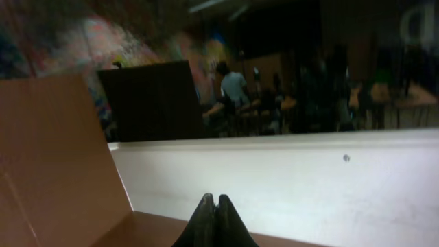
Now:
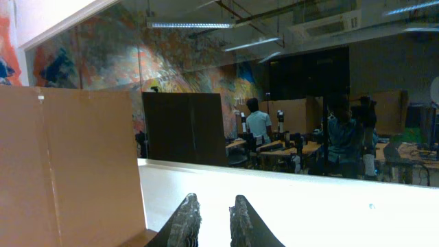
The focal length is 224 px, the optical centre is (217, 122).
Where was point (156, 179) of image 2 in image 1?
[133, 162]
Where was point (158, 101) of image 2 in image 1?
[118, 80]
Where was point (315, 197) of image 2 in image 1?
[291, 158]
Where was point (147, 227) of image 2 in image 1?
[133, 209]
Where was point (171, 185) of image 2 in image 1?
[151, 166]
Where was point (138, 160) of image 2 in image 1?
[109, 145]
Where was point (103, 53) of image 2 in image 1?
[50, 32]
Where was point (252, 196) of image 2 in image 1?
[229, 166]
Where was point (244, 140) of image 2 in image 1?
[223, 105]
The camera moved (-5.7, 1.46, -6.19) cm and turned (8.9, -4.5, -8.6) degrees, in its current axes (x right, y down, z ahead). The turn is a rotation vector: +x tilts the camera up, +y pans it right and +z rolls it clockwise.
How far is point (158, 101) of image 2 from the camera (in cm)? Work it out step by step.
Same point in image 1: (118, 80)
Lens distortion: small
With the camera's turn undone = (118, 80) rotated by (-8.9, 4.5, 8.6) degrees = (145, 104)
Parallax in x = 145 − 158 = -13 px
Pixels from centre = 145 − 217 = -72 px
Depth = (focal length × move right − pixels from centre × move ahead) / parallax = (224 × (-5.7) − (-72) × (-6.19)) / (-13) = (-1276.8 − 445.68) / (-13) = -1722.48 / (-13) = 132.5 cm
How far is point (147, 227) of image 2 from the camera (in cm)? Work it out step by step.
Same point in image 1: (133, 209)
Lens distortion: small
With the camera's turn undone = (133, 209) rotated by (-8.9, 4.5, 8.6) degrees = (132, 235)
Parallax in x = 132 − 147 = -15 px
Pixels from centre = 132 − 217 = -85 px
Depth = (focal length × move right − pixels from centre × move ahead) / parallax = (224 × (-5.7) − (-85) × (-6.19)) / (-15) = (-1276.8 − 526.15) / (-15) = -1802.95 / (-15) = 120.2 cm
